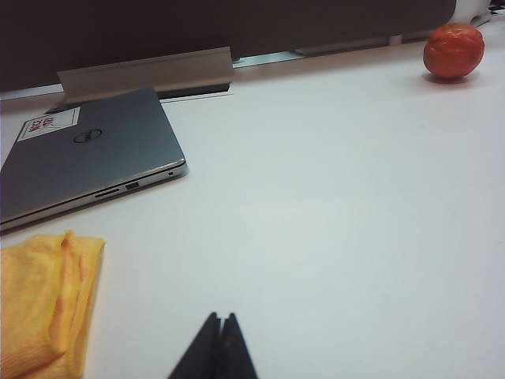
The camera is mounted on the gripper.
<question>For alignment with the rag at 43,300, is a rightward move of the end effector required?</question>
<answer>nope</answer>
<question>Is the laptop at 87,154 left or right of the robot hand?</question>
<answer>left</answer>
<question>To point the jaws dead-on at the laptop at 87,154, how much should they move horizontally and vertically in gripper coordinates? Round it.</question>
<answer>22 cm left and 13 cm down</answer>
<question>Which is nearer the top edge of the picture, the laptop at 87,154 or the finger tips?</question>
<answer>the laptop at 87,154</answer>
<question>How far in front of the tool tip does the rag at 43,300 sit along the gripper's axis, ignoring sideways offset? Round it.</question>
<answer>about 12 cm</answer>
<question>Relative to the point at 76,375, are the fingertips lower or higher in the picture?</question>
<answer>higher</answer>
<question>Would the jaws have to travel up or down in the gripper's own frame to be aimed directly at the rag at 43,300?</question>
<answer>down</answer>
